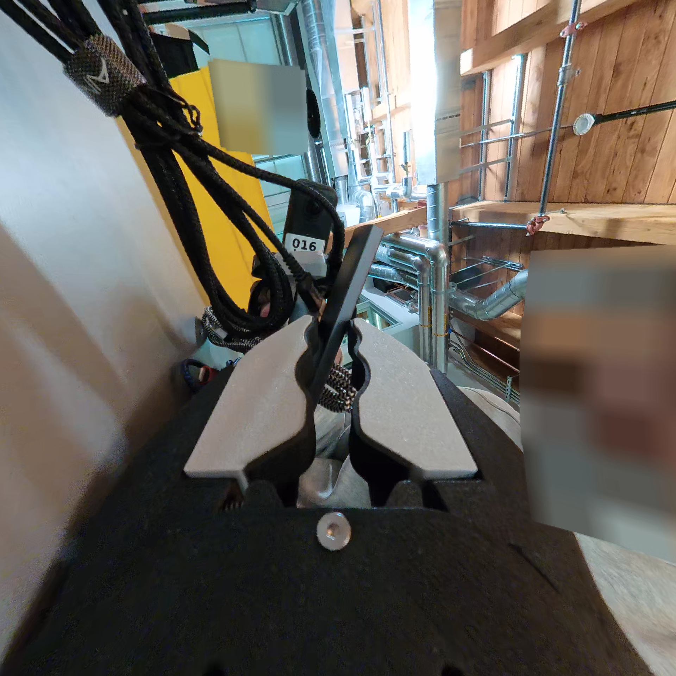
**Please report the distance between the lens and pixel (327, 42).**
3789 mm

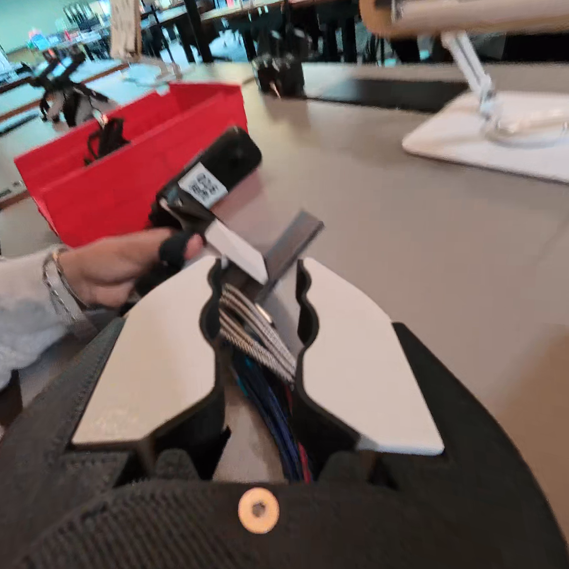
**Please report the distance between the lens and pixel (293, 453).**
200 mm

